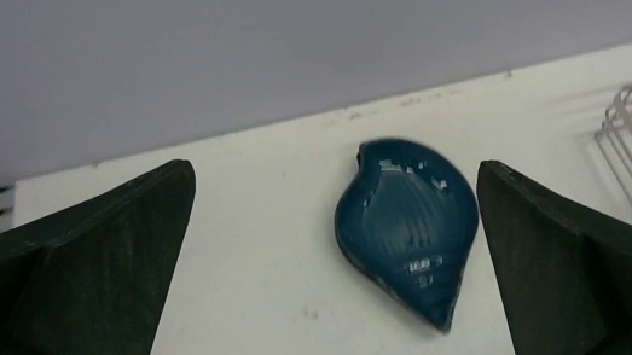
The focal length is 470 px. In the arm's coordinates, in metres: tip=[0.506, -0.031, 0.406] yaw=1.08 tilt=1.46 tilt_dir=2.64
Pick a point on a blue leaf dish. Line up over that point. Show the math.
Blue leaf dish: at (406, 214)
Spot straight below the gripper: (332, 344)
Gap right in the image ≈ 0.081 m
Gap up in the image ≈ 0.129 m
Image right, in the arm's axes = (cos(yaw), sin(yaw)) = (cos(1.08), sin(1.08)) = (0.471, 0.882)
Image up, in the arm's axes = (-sin(yaw), cos(yaw)) = (-0.882, 0.471)
Move = gap right * image right + gap up * image up = 0.081 * (0.471, 0.882) + 0.129 * (-0.882, 0.471) = (-0.076, 0.132) m
Target = tip + move = (0.506, -0.031) + (-0.076, 0.132) = (0.430, 0.101) m
Length of the move = sqrt((-0.076)^2 + 0.132^2) = 0.152 m
Already lined up (within 0.02 m)? 0.152 >= 0.02, so no
